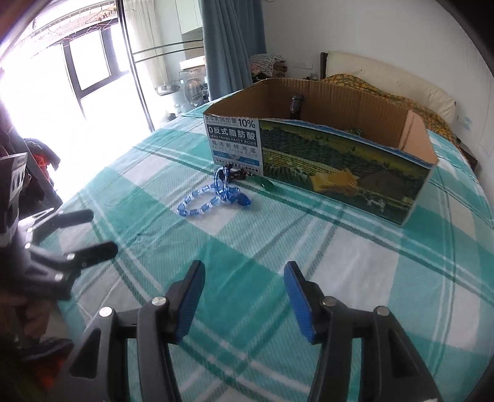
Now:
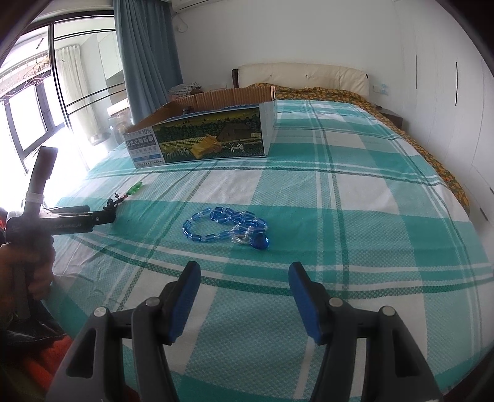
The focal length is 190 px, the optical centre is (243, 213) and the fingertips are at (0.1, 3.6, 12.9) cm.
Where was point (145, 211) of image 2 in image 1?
[233, 276]
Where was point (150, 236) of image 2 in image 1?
[240, 334]
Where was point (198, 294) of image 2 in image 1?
out of view
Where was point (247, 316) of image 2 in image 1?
out of view
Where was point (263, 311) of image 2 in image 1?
out of view
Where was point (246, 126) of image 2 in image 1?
[403, 184]
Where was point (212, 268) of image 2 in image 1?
out of view
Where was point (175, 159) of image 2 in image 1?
[280, 177]
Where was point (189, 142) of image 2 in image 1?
[313, 167]
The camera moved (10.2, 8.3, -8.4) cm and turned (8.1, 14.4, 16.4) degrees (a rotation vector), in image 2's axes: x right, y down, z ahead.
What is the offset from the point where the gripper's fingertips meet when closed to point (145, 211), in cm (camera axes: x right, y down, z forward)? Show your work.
Same point in image 1: (233, 276)
Lens distortion: small
Corrected for the turn = (233, 276) rotated by (-8.1, -14.4, -16.4) degrees = (206, 318)
Shift in y = 318 - 211 = 107 px
Pixels from centre = 318 - 213 = 105 px
Depth = (focal length · move down - pixels from centre · move ahead) / shift = (190 · 8.3 - 105 · (-8.4)) / 107 = (1577 - (-882)) / 107 = 2459 / 107 = 23.0 cm
Right of the camera ≈ -13.0 cm
Down from the camera ≈ -0.3 cm
Offset = (right, down, depth) - fingertips = (-13.0, -0.3, 23.0) - (0.1, 3.6, 12.9) = (-13.1, -3.9, 10.1) cm
Would closing now pinch that exact spot? no
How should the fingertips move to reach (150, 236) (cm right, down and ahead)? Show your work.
Same point in image 1: (240, 334)
Lens distortion: too large to triangulate
Depth by eye ≈ 19.2 cm
Right of the camera ≈ -10.4 cm
Down from the camera ≈ 2.5 cm
Offset = (right, down, depth) - fingertips = (-10.4, 2.5, 19.2) - (0.1, 3.6, 12.9) = (-10.5, -1.1, 6.3) cm
Would closing now pinch that exact spot? no
